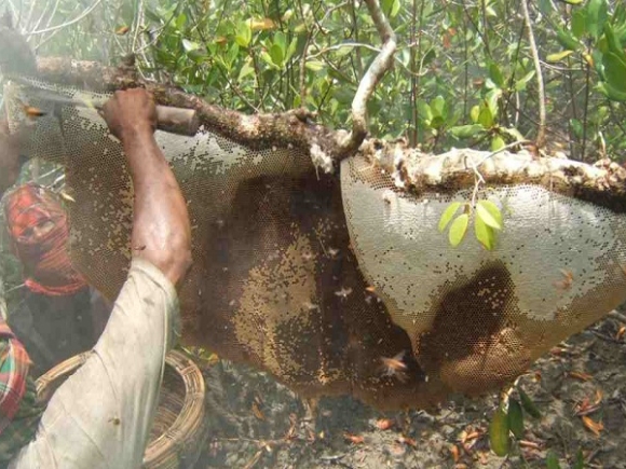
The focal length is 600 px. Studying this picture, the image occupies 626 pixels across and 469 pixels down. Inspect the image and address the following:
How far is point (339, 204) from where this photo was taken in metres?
1.39

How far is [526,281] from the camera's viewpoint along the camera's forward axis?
3.85ft

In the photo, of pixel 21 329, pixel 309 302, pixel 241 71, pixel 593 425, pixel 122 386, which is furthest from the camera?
pixel 21 329

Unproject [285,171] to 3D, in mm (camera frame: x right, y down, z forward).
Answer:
(-63, -142, 1365)

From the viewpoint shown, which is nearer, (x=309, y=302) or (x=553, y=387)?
(x=309, y=302)

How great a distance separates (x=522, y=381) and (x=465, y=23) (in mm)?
1502

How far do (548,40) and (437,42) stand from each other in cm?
53

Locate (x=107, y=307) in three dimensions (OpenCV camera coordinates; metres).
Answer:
(-0.91, 0.33, 2.67)

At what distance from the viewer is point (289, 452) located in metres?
2.66

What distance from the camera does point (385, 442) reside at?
2.57 metres

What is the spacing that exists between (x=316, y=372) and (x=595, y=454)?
134 centimetres

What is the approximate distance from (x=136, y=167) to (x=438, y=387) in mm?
892

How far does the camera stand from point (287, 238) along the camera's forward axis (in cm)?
146

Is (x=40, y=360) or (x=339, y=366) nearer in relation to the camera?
(x=339, y=366)

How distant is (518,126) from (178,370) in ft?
6.03

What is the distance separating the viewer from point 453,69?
249cm

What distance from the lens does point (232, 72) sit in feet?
6.36

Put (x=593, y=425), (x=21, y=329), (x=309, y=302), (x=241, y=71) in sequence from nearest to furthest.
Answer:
(x=309, y=302)
(x=241, y=71)
(x=593, y=425)
(x=21, y=329)

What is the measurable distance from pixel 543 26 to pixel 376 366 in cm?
159

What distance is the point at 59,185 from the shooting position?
276 cm

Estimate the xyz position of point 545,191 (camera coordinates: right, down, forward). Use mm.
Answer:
(420, -78, 1093)

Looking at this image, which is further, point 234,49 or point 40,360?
point 40,360

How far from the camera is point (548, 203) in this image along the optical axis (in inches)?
43.1
